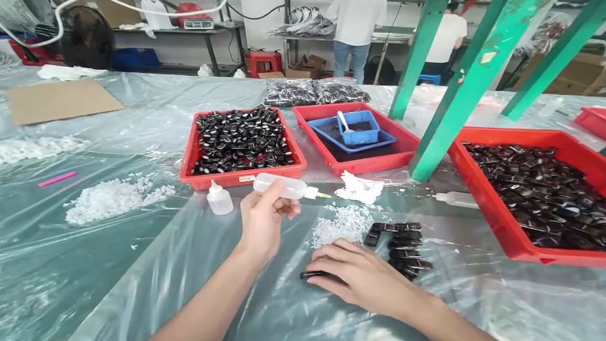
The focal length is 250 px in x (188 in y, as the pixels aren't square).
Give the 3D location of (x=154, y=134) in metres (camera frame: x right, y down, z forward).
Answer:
(-0.430, -0.139, 0.721)

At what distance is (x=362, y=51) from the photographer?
233.2 cm

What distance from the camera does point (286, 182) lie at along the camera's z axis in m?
0.322

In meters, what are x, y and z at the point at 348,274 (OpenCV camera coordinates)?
(0.055, 0.166, 0.297)

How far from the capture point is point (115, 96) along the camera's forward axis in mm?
968

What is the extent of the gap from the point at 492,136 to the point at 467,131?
0.054 m

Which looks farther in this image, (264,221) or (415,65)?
(415,65)

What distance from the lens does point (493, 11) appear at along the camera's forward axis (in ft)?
0.903

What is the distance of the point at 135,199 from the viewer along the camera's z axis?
0.494m

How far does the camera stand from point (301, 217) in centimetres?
45.2

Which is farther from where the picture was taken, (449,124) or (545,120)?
(545,120)

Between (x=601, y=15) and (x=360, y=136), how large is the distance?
2.004 feet

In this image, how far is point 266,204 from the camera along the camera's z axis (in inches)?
11.72

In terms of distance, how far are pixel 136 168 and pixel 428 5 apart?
2.701ft

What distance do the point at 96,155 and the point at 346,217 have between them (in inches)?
25.77

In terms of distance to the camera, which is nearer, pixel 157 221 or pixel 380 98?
pixel 157 221

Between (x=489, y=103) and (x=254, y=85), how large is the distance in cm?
93.4

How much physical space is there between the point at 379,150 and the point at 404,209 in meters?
0.243

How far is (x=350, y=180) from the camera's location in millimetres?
487

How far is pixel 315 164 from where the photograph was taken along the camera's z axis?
23.57 inches

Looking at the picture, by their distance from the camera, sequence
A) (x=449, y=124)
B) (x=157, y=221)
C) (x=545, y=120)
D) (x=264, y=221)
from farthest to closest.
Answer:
1. (x=545, y=120)
2. (x=157, y=221)
3. (x=449, y=124)
4. (x=264, y=221)

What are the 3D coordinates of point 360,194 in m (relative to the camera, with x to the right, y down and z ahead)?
(0.115, 0.063, 0.485)

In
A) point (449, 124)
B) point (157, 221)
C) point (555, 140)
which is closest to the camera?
point (449, 124)
